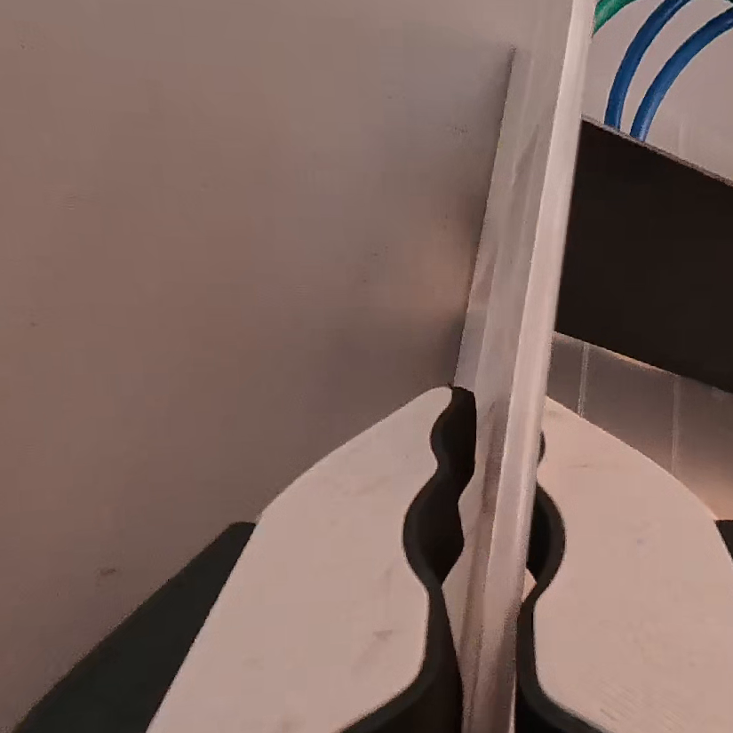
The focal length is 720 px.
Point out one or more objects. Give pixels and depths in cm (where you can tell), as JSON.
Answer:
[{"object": "pale table", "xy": [13, 196], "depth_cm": 21.3}, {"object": "clear plastic bin", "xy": [553, 187]}]

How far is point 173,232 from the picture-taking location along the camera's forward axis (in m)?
0.218

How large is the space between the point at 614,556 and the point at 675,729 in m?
0.025

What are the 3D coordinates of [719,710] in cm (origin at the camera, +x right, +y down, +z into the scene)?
(3.4, 3.4, 6.1)

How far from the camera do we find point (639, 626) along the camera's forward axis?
2.84 inches

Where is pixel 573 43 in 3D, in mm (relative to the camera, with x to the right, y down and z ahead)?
(40, -59, 137)

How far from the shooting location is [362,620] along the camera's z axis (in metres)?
0.079

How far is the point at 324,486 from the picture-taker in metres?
0.103

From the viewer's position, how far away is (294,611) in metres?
0.082

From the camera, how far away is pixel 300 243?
0.225 metres

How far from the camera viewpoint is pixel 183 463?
0.185 meters

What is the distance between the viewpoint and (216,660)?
7.7 centimetres
